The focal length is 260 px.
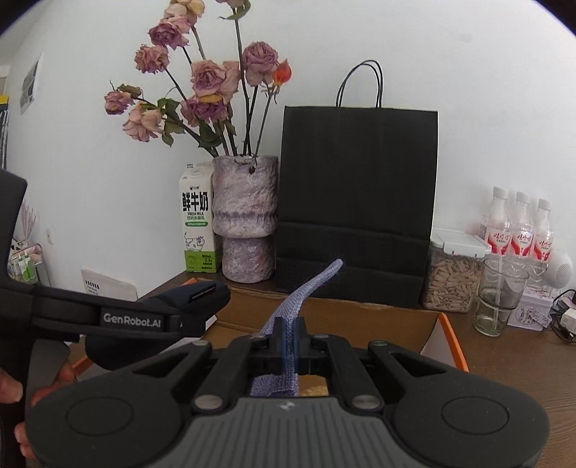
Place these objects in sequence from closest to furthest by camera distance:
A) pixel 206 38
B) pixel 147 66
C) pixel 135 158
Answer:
pixel 147 66
pixel 206 38
pixel 135 158

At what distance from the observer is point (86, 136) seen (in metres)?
0.700

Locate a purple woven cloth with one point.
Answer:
(310,284)

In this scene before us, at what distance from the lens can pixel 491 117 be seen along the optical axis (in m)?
0.352

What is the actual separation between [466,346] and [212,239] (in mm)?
501

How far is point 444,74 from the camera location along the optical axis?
0.358 meters

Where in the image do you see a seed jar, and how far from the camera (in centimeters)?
(454,274), 38.0 centimeters

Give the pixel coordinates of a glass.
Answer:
(500,299)

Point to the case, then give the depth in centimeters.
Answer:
[194,295], 21.1 centimeters

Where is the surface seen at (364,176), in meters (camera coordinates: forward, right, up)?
(0.387, 0.118, 0.129)

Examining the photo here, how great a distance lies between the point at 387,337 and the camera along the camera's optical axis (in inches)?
12.02

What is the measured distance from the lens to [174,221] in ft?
2.196

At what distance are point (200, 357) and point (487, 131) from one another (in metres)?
0.578

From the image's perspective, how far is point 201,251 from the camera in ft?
1.793

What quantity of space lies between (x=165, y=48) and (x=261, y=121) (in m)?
0.251

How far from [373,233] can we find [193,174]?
36.4 centimetres

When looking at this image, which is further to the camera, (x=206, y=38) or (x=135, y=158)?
(x=135, y=158)

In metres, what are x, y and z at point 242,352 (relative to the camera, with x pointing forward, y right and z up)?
(0.084, -0.015, -0.031)

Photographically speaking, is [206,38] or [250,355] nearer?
[250,355]

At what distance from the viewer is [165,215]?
674mm

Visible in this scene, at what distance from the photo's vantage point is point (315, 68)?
0.437 m
